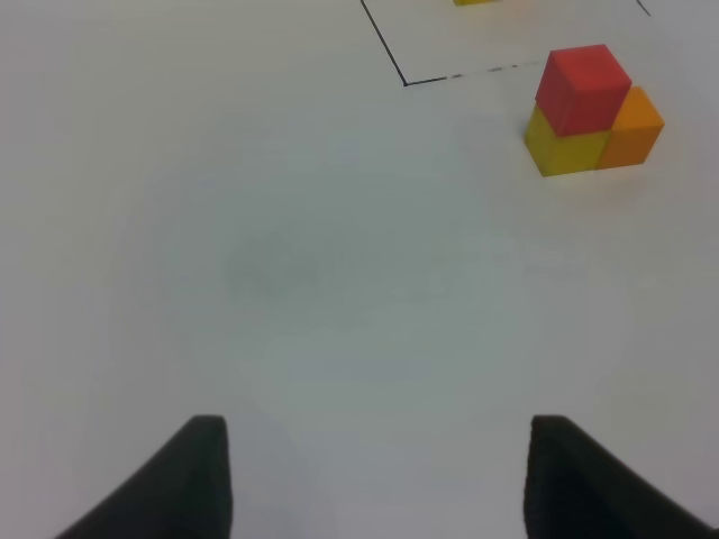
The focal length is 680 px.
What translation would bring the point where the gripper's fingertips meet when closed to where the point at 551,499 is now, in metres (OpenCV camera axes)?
(0.026, 0.006, -0.015)

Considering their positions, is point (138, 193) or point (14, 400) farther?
point (138, 193)

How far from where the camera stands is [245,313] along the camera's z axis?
0.395 metres

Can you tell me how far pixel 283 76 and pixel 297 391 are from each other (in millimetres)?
274

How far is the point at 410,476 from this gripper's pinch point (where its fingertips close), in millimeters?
225

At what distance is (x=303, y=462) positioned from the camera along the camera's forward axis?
13.37 inches

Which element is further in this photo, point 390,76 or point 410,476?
point 390,76

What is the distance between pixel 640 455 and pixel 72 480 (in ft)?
0.922

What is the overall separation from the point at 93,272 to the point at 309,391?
0.154m

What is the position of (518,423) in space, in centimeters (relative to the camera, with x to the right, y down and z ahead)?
(8.0, 7.8, 35.8)

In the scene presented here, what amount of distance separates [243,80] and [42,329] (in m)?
0.246

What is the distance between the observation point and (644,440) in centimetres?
35.5

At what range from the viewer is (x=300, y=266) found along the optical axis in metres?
0.418

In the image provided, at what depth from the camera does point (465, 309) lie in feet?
1.320

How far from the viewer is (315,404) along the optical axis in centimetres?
36.0

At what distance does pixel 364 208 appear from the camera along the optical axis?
450 mm

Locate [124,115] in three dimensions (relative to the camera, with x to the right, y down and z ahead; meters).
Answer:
(-0.176, -0.115, 0.499)

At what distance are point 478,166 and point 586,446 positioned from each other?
386 mm

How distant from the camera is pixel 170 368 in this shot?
37.0 centimetres

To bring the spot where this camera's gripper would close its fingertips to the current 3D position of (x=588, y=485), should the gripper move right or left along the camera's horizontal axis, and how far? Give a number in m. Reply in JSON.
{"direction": "right", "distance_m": 0.027}

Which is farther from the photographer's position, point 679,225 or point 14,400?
point 679,225

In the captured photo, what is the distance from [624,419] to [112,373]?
273 mm

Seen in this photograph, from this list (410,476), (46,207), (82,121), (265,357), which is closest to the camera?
(410,476)

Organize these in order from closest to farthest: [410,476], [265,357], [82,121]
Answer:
[410,476] → [265,357] → [82,121]

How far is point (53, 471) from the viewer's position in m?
0.332

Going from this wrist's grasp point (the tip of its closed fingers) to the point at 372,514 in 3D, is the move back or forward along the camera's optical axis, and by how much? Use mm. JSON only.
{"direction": "forward", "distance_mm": 201}

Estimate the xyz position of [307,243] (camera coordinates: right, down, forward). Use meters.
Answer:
(-0.037, -0.019, 0.430)
